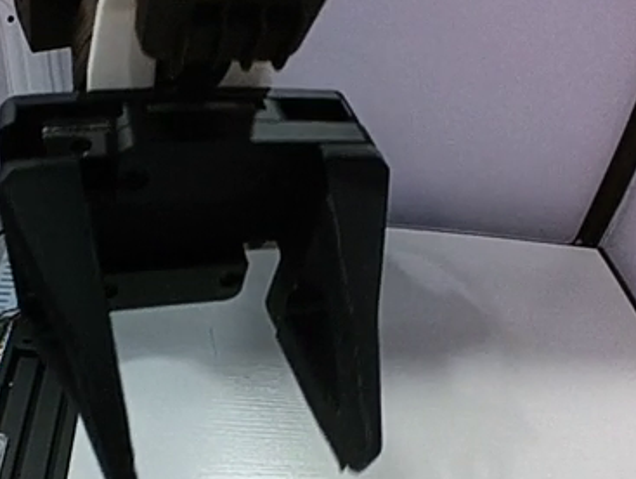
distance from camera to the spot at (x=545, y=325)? 70.3 cm.
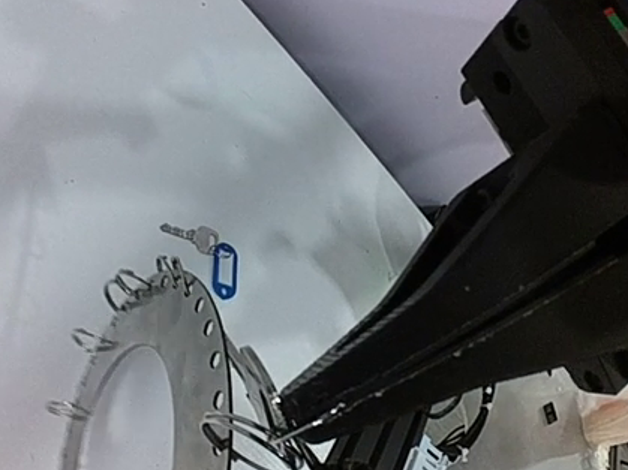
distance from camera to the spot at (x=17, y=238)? 30.8 cm.
